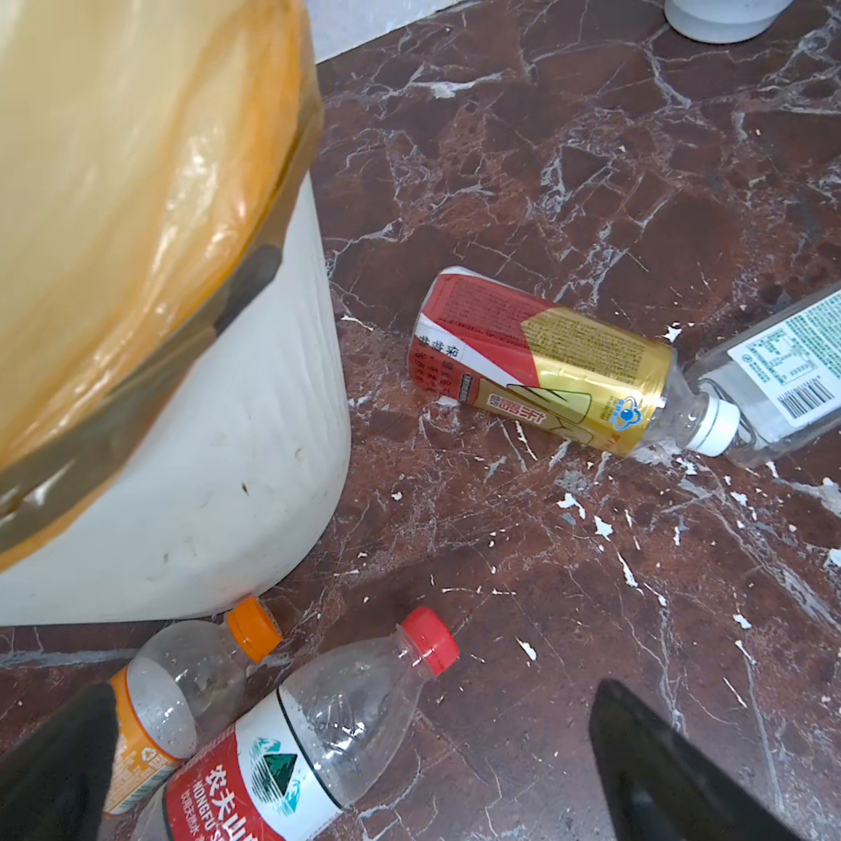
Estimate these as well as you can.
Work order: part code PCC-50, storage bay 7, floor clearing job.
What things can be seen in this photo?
Plastic bottles, a lined white bin, a marbled floor, white flakes
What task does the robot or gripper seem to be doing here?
It seems to be picking up empty plastic bottles from the floor, perhaps to put them in the bin.
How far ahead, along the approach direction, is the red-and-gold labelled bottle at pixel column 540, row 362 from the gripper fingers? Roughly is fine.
200 mm.
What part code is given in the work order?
The part code in the work order is PCC-50.
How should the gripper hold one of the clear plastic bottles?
Gently around the body, without crushing it
